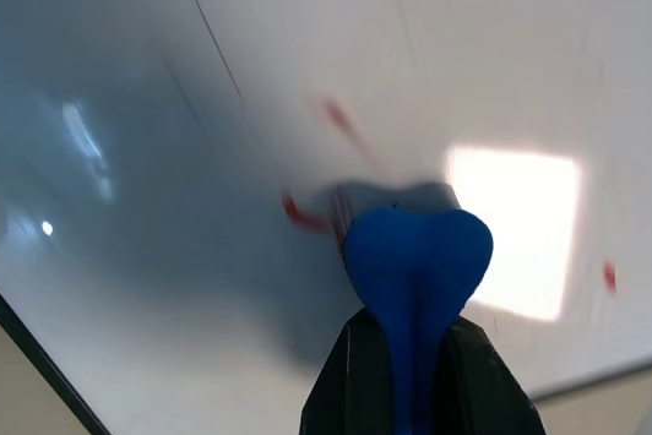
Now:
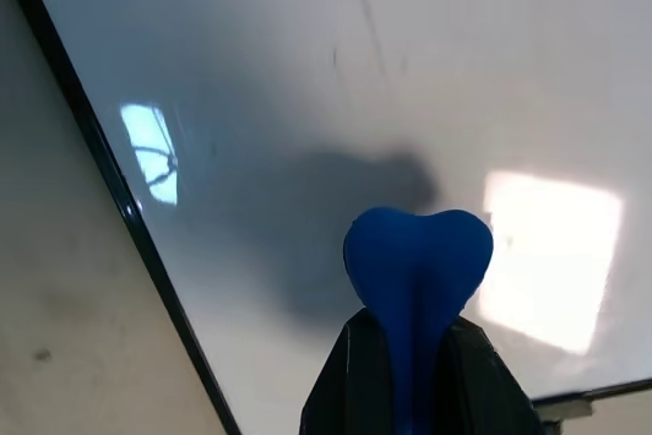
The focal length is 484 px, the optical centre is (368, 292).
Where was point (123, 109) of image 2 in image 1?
out of view
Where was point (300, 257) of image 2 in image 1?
[182, 300]
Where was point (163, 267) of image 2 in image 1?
[26, 329]
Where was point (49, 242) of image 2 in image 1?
out of view
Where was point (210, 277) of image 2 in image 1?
[84, 332]
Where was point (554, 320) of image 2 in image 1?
hidden
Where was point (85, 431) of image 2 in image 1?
out of view
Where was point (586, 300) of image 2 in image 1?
[506, 309]
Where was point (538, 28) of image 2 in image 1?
[401, 25]
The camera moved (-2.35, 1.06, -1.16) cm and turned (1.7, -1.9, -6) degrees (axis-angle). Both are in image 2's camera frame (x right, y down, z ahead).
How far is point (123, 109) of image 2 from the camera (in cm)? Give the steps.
Same point in image 1: out of view, so can't triangulate
Estimated depth ~ 11.0 cm
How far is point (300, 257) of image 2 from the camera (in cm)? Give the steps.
Same point in image 1: (182, 300)
Lens distortion: small
Corrected for the turn = (182, 300) rotated by (-1.7, 1.9, 6) degrees = (200, 296)
Disparity in x = 200 - 300 = -100 px
Pixels from centre = 200 - 368 = -168 px
Depth = (focal length * move right - pixels from centre * move ahead) / disparity = (484 * (-2.35) - (-168) * (-1.16)) / (-100) = (-1137.4 - 194.88) / (-100) = -1332.28 / (-100) = 13.3 cm
